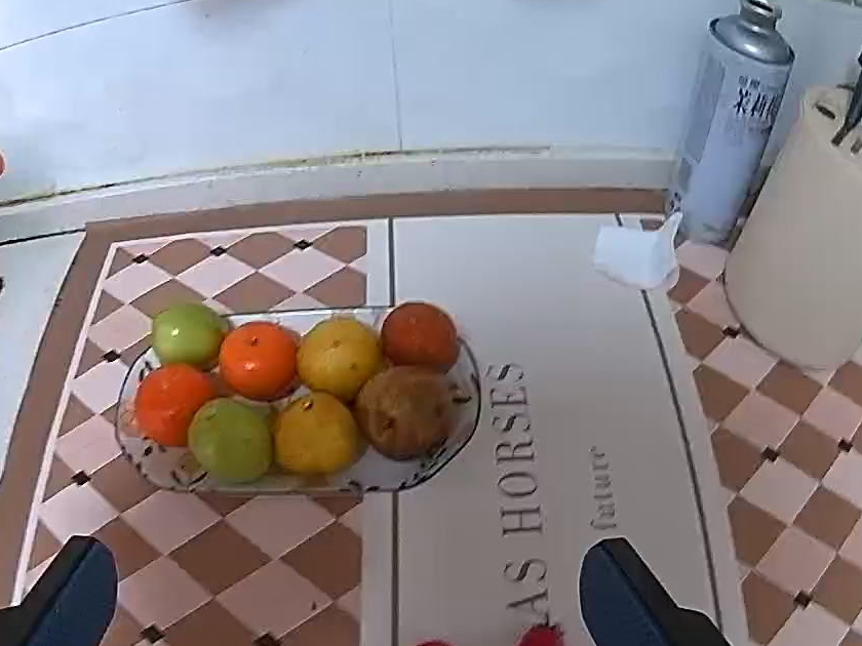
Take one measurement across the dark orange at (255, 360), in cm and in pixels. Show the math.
Actual size ≈ 5.5 cm
Edges: (220, 358), (296, 363)
Size in pixels = √((296 - 220)² + (363 - 358)²) = 76 px
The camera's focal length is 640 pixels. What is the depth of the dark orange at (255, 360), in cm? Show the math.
Distance from the camera = focal length · actual size / size in pixels = 640 · 5.5 / 76 = 46.3 cm
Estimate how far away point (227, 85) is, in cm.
51.8
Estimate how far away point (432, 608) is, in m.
0.39
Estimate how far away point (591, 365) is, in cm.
47.7
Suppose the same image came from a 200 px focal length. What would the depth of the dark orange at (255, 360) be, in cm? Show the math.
Distance from the camera = focal length · actual size / size in pixels = 200 · 5.5 / 76 = 14.5 cm
